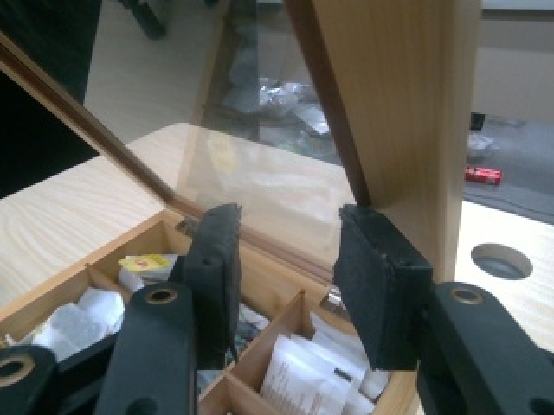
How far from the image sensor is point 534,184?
1594 mm

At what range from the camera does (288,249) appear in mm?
248

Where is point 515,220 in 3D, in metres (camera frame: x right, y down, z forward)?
(0.247, 0.014, 0.405)

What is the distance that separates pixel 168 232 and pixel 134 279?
5.4 centimetres

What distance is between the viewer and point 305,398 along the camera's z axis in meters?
0.21

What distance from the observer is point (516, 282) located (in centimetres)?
33.5

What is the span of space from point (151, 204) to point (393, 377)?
1.150ft

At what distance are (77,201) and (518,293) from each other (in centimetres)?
48.6

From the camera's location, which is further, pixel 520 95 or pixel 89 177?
pixel 520 95

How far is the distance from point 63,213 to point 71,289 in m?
0.23

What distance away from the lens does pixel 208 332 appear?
7.6 centimetres

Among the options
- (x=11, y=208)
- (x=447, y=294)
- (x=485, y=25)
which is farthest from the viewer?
(x=485, y=25)

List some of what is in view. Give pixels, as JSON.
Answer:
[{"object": "glass pane", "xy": [236, 130]}]

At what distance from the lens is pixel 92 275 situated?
0.26 meters

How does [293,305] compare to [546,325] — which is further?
[546,325]

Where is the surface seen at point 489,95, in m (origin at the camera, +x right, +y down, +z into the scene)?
(0.753, -0.398, 1.378)

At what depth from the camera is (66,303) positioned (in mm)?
253

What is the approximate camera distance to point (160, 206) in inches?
17.71
